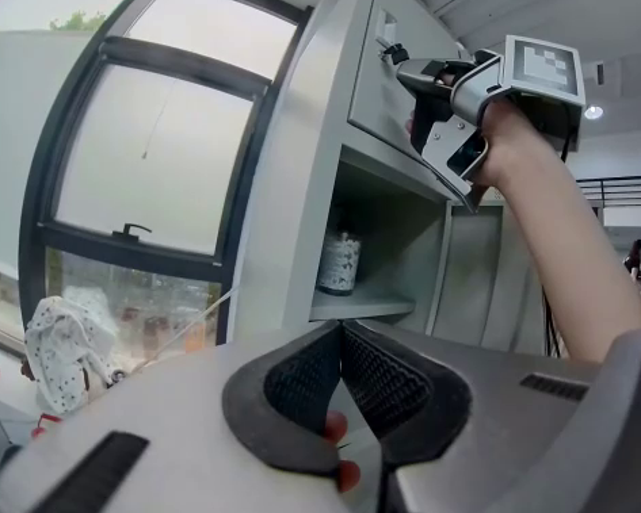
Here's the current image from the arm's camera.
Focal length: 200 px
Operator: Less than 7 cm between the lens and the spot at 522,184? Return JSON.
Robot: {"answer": false}
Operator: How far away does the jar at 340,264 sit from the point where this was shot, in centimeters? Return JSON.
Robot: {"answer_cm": 36.6}
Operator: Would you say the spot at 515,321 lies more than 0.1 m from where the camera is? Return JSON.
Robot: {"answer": true}
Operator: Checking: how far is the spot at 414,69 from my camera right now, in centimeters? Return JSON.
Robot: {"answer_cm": 14.3}
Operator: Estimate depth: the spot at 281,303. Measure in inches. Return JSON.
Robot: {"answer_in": 8.8}
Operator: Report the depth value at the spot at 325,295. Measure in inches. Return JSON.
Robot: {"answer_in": 14.4}
